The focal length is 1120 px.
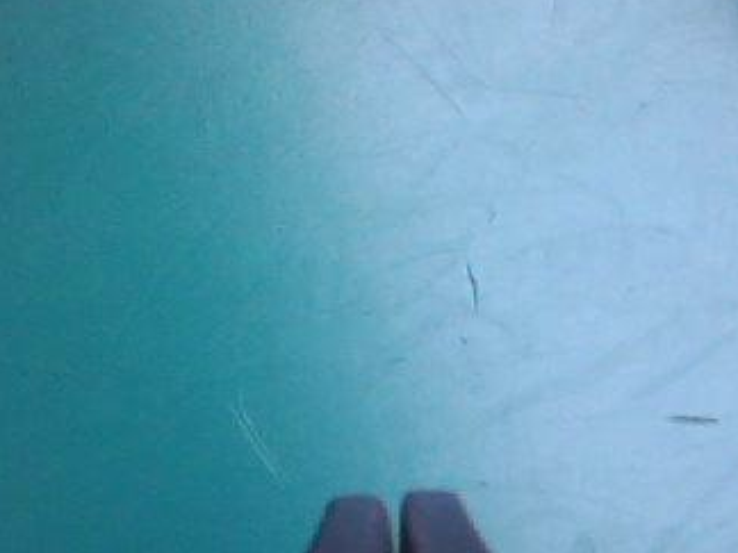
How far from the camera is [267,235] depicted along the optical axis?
0.794 feet

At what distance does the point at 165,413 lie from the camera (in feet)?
0.762

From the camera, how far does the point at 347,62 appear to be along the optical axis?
25.3 cm

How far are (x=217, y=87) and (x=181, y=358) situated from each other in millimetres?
63

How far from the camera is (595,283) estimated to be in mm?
232

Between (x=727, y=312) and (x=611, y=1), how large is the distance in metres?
0.075

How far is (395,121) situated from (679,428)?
0.089 m

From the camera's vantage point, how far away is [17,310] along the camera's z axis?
242 mm

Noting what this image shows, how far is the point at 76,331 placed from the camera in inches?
9.42

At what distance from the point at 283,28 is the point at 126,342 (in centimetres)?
8.0

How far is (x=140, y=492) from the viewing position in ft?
0.748

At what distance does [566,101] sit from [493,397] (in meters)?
0.068

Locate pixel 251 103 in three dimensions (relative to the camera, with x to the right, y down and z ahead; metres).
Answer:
(-0.026, -0.039, 0.252)

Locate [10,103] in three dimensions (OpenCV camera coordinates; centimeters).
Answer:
(-8.1, -3.9, 25.7)

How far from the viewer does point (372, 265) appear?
9.35 inches

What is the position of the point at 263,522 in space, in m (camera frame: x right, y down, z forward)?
(-0.021, 0.049, 0.224)

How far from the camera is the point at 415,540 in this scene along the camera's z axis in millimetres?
103

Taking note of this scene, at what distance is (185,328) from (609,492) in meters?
0.093
